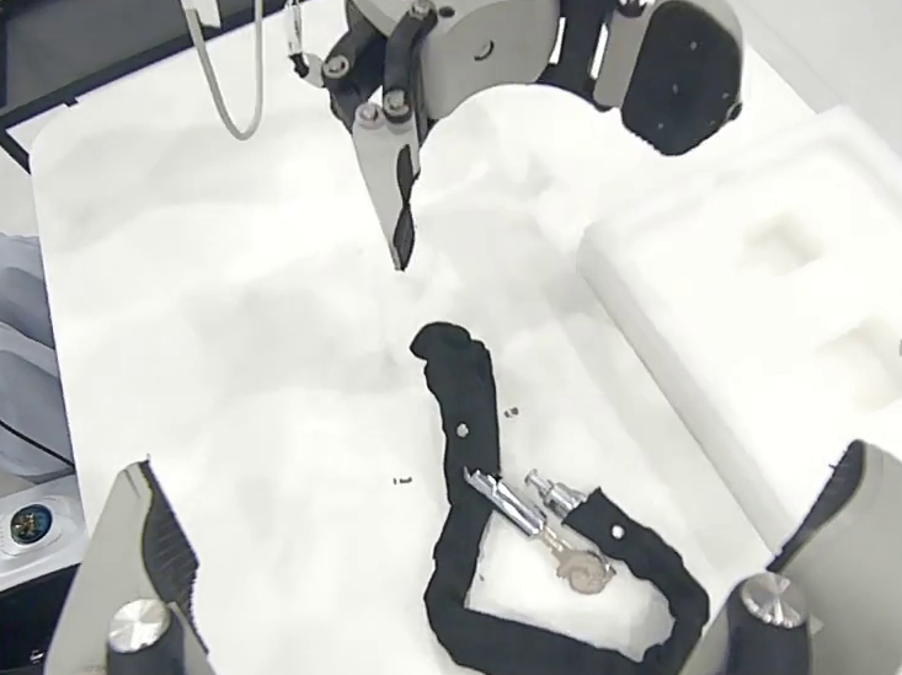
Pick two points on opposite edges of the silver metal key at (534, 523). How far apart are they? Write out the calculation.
Actual span ≈ 9.9 cm
Edge pixels: (478, 471), (603, 587)
Span in the image = √((603 − 478)² + (587 − 471)²) = 171 px
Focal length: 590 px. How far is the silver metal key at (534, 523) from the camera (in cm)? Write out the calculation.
Distance from the camera = focal length × actual span ÷ span in the image = 590 × 9.9 ÷ 171 = 34.2 cm
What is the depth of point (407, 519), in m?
0.364
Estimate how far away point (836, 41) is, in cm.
125.8
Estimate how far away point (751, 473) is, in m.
0.315
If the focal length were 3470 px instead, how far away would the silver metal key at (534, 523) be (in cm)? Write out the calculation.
Distance from the camera = focal length × actual span ÷ span in the image = 3470 × 9.9 ÷ 171 = 200.9 cm
